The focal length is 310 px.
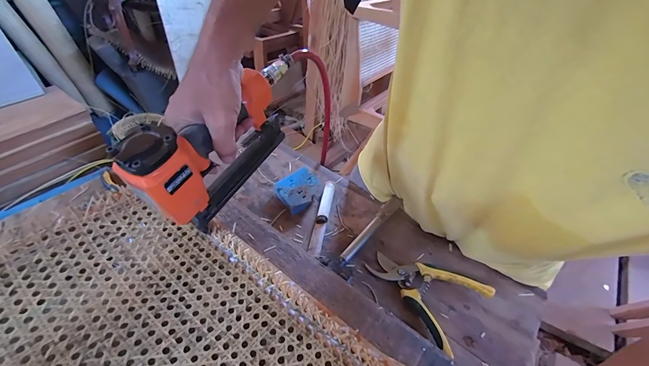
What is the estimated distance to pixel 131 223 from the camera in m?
0.424

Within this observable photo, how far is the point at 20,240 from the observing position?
1.174ft

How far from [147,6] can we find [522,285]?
2.451m

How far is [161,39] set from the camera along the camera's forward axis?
216.6cm

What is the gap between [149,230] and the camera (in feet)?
1.381

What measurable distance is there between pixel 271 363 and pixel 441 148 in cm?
27.4

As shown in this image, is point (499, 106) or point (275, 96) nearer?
point (499, 106)

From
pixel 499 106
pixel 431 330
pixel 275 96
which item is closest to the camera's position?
pixel 499 106

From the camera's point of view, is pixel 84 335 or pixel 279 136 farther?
pixel 279 136

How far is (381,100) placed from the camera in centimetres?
169.5

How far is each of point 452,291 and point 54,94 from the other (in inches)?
85.06

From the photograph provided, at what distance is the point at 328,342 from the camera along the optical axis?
0.331 metres

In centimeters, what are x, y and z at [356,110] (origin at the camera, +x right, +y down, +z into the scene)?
(17.4, -39.0, 165.7)

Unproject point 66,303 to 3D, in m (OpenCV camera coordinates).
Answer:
(-0.272, 0.127, 0.323)

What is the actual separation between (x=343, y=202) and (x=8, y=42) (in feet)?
6.807

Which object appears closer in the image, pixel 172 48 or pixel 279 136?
pixel 279 136

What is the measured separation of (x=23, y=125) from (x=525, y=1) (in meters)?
2.015

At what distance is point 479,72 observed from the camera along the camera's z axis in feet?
0.667

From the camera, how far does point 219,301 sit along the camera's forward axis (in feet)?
1.169

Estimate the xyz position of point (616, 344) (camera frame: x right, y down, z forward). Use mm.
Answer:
(1097, 605, 1150)

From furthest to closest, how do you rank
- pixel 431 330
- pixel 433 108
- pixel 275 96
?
pixel 275 96, pixel 431 330, pixel 433 108

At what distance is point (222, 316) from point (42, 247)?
231 mm

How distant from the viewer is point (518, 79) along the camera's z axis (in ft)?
0.620
